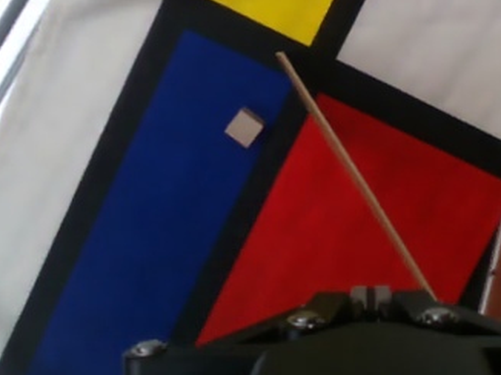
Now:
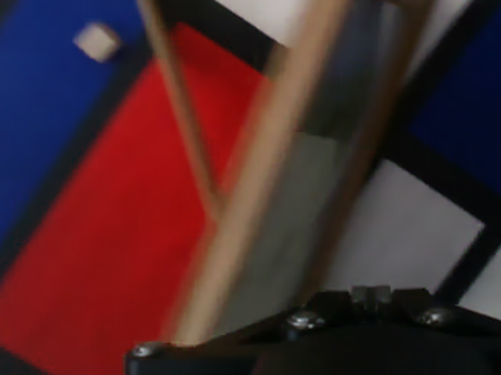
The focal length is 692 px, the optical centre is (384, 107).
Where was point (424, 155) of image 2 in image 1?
out of view
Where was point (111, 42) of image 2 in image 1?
[258, 125]
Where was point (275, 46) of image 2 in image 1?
[416, 103]
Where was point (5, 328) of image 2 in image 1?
out of view
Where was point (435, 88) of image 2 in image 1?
out of view
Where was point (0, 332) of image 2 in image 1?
out of view
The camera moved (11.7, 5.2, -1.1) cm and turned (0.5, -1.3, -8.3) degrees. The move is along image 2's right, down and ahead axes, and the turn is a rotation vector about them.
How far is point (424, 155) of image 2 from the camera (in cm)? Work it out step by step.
Same point in image 1: out of view, so can't triangulate
Depth ≈ 54.2 cm
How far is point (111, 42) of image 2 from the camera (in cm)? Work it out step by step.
Same point in image 1: (258, 125)
Lens distortion: small
Corrected for the turn = (258, 125) rotated by (-0.5, 1.3, 8.3) degrees = (272, 114)
Disparity in x = 272 − 111 = 161 px
Pixels from centre = 272 − 384 = -112 px
Depth = (focal length × move right − pixels from centre × move ahead) ÷ disparity = (692 × 11.7 − (-112) × (-1.1)) ÷ 161 = (8096.4 − 123.2) ÷ 161 = 7973.2 ÷ 161 = 49.5 cm
